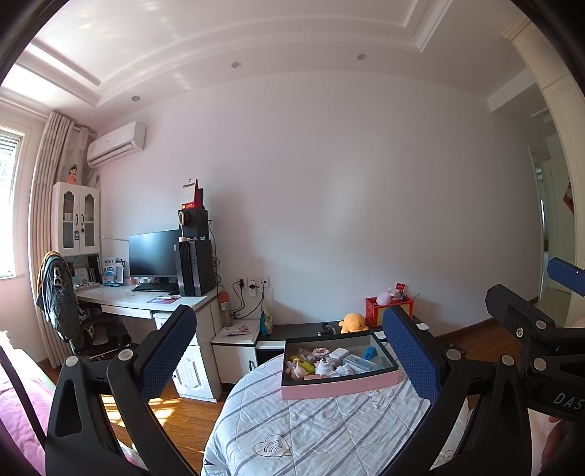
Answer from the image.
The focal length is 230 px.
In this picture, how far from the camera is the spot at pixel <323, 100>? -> ~1634 mm.
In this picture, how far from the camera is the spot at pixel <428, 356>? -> ~68 mm.
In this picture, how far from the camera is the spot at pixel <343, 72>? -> ~1611 mm.
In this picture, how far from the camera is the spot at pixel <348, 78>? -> ~1611 mm.
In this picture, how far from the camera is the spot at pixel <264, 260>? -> ~1663 mm.
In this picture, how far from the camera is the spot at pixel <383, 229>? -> ~1619 mm.
